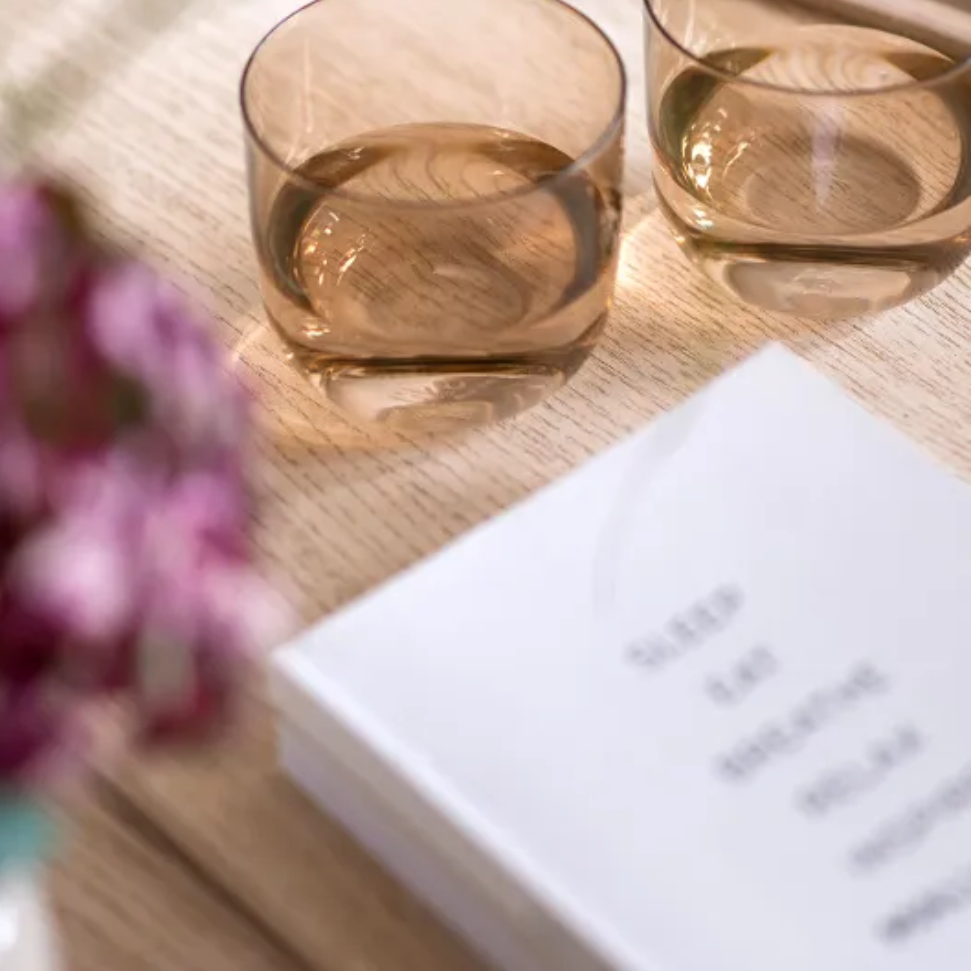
> The pale golden liquid near (441, 268) is less than 0.3 meters from camera, true?
no
> What depth would a depth sensor at the camera report for the glass rim near (459, 200), in metres? Roughly is fine.
The depth of the glass rim near (459, 200) is 0.62 meters.
> Quick one: depth of the point at (938, 298), in metres? Roughly is fine.
The point at (938, 298) sits 0.70 meters from the camera.
> Which is nearer to us in this shot, the point at (65, 542) or the point at (373, 318)?
Comparing the point at (65, 542) and the point at (373, 318), the smaller distance from the camera belongs to the point at (65, 542).
